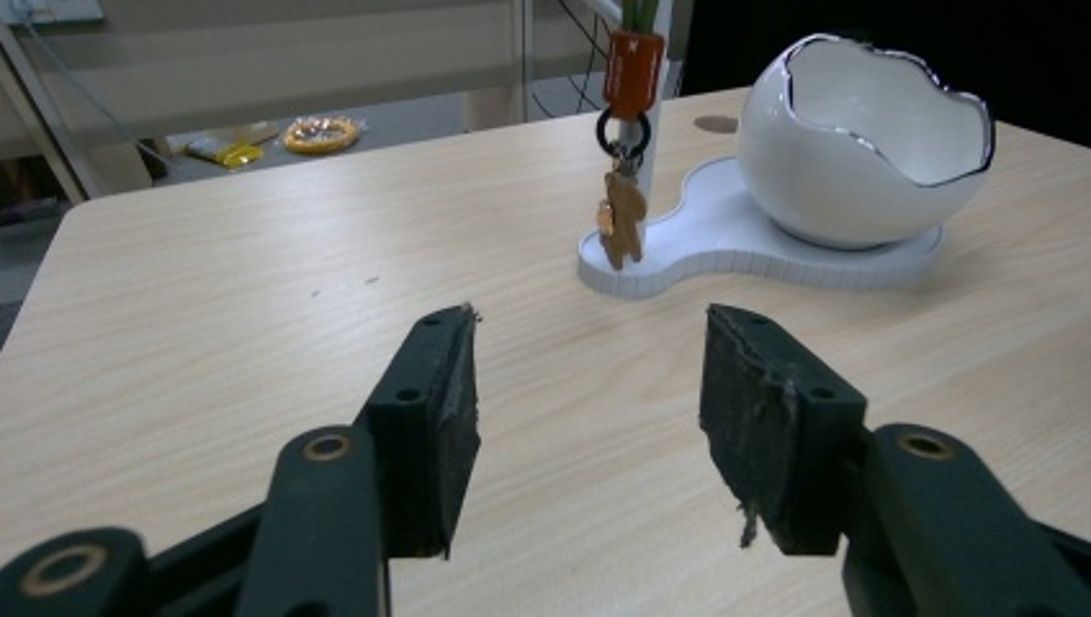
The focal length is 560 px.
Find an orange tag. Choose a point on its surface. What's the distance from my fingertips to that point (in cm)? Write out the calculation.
Where the fingertips would meet: pixel (593, 345), depth ≈ 11.4 cm
Orange tag: pixel (631, 83), depth ≈ 25.2 cm
Ahead = object depth − fingertip depth = 25.2 − 11.4 = 13.8 cm
Right of the fingertips ≈ 2.9 cm
Down from the fingertips ≈ -10.9 cm
Distance = √(ahead² + right² + down²) = √(13.8² + 2.9² + (-10.9)²) = 17.8 cm
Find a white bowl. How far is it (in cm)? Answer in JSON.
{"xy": [842, 109], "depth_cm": 36.5}
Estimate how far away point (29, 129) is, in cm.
124.5
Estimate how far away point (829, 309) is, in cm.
31.3
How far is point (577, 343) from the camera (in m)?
0.291
